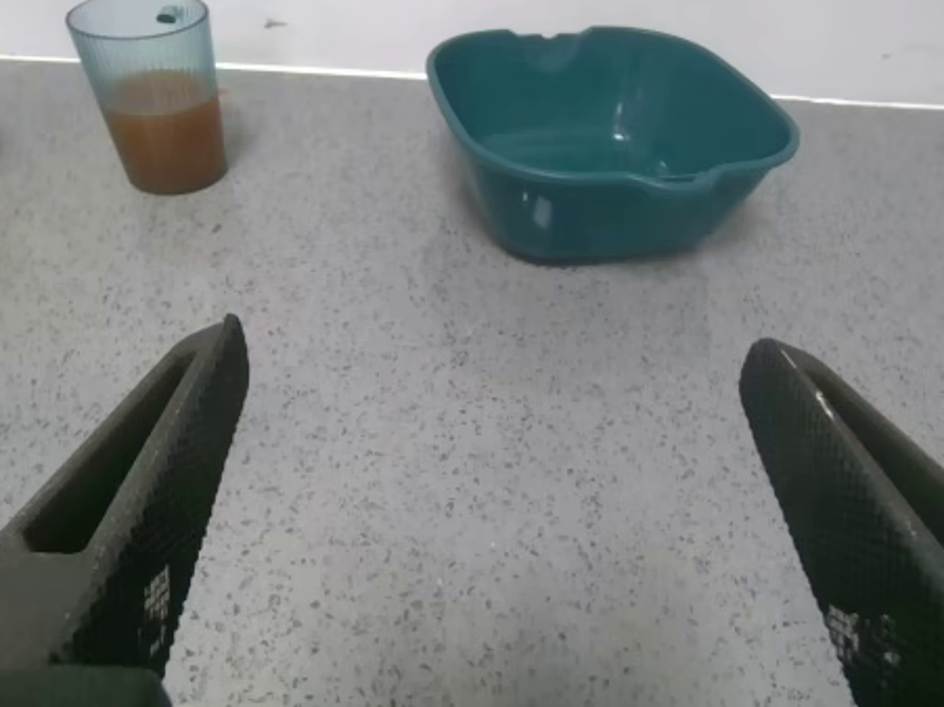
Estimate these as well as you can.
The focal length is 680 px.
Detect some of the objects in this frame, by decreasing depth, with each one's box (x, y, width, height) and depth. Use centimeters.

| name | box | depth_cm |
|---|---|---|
| teal plastic basin | [427, 27, 370, 237] | 52.8 |
| cup with brown liquid | [67, 0, 159, 195] | 40.9 |

